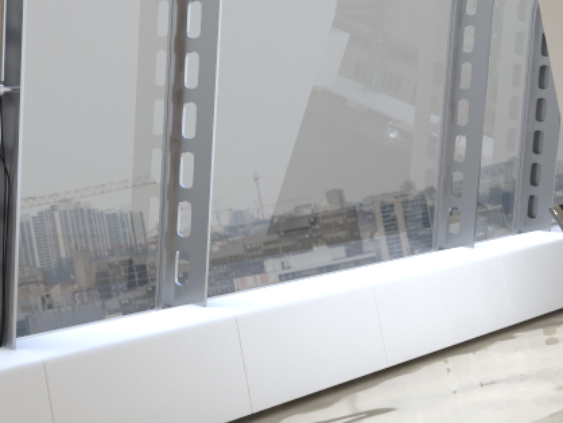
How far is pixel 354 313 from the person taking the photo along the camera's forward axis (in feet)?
26.2

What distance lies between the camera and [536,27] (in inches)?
437

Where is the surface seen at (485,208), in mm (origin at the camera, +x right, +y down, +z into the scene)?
(1780, -32, 10752)

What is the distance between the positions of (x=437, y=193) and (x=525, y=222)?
167 centimetres

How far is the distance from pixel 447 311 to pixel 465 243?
3.68 ft

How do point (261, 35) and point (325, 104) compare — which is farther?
point (325, 104)

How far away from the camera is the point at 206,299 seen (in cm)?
711

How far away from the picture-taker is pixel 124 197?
6854 mm

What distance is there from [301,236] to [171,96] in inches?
70.6

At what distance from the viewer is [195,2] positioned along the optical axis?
7157mm

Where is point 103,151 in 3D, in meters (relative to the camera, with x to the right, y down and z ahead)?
(-1.00, -0.34, 6.65)

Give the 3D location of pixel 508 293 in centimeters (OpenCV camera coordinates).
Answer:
(181, 65, 985)

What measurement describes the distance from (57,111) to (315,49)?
249 centimetres

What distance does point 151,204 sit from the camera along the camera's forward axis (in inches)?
278

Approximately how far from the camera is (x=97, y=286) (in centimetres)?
676

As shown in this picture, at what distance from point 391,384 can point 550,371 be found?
1.03 metres

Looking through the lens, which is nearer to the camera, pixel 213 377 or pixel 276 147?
pixel 213 377

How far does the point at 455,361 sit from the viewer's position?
8393mm

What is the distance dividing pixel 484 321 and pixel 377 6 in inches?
101

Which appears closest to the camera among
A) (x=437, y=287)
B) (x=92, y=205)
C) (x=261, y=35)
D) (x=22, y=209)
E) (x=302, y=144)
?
(x=22, y=209)

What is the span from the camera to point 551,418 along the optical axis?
5.62m

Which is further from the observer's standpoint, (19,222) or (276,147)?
(276,147)

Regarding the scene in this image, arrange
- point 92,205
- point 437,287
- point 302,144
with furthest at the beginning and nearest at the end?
1. point 437,287
2. point 302,144
3. point 92,205
